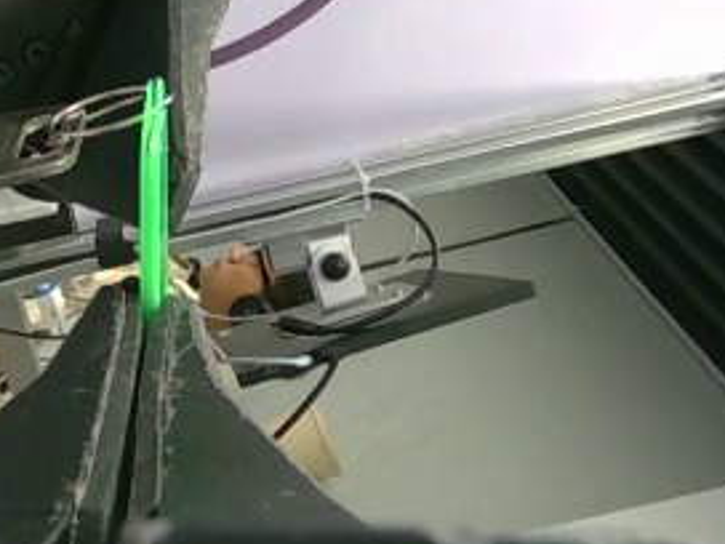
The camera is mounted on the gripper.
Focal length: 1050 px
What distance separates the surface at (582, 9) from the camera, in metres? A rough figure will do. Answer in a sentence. The estimated depth of the surface at (582, 9) from the camera is 0.84 m.
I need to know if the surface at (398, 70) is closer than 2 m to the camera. yes
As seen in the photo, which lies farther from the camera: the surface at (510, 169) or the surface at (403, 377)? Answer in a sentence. Of the surface at (510, 169) and the surface at (403, 377), the more remote from the camera is the surface at (403, 377).
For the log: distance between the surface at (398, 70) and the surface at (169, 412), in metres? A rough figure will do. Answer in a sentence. The vector from the surface at (398, 70) to the surface at (169, 412) has a length of 0.74 m.
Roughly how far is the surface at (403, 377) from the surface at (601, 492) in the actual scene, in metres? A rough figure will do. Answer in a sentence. The distance separating the surface at (403, 377) and the surface at (601, 492) is roughly 0.71 m.
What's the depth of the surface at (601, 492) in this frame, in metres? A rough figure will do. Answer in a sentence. The depth of the surface at (601, 492) is 3.23 m.
